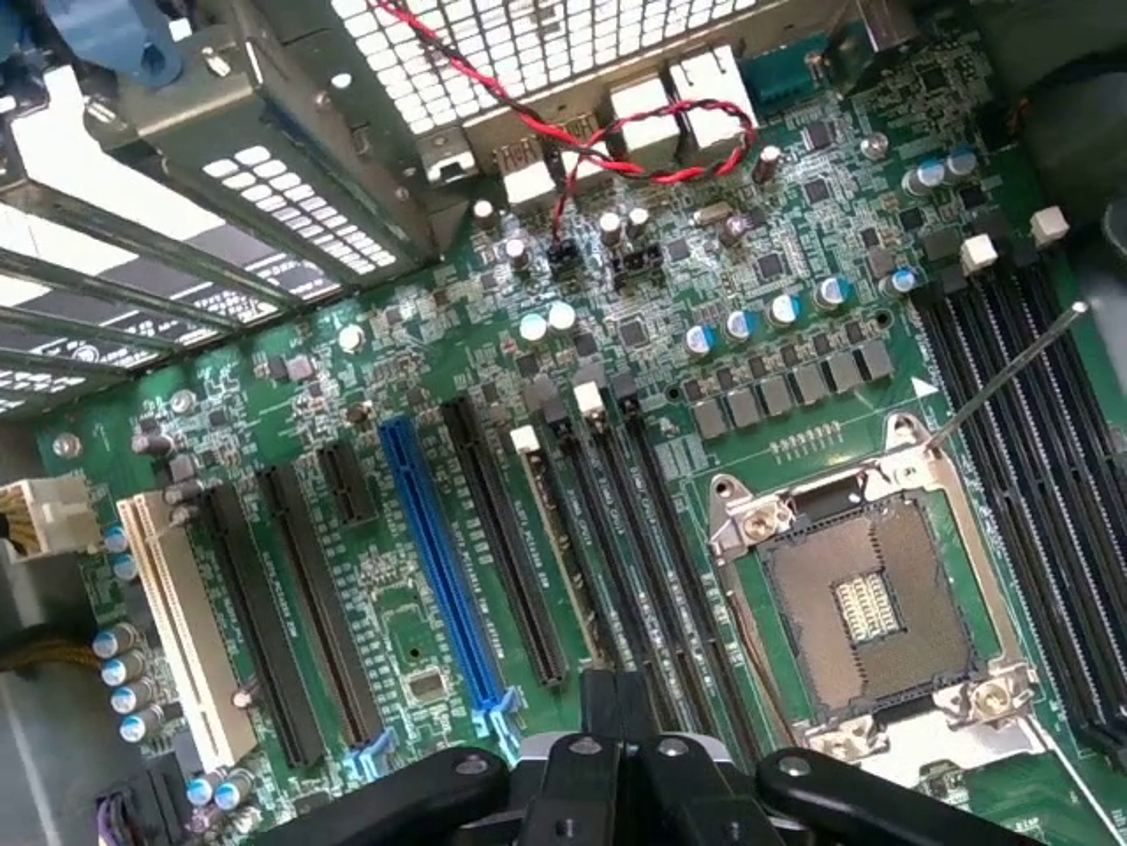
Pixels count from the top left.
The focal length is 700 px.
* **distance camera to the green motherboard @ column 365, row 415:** 21.7 cm
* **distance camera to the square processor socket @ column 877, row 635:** 20.7 cm
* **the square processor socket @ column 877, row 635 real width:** 4.9 cm
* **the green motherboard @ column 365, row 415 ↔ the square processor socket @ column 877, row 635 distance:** 17.0 cm
